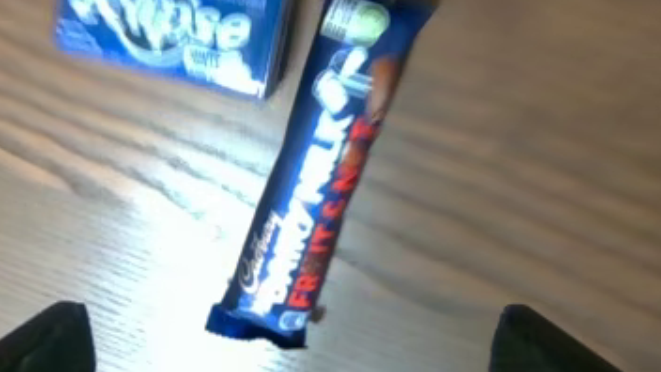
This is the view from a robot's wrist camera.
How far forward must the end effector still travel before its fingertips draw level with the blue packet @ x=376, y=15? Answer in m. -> 0.115 metres
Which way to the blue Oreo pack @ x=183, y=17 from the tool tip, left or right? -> left
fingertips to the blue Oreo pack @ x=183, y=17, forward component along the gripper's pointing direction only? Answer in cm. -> 12.0 centimetres
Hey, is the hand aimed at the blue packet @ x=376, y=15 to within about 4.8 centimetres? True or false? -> true
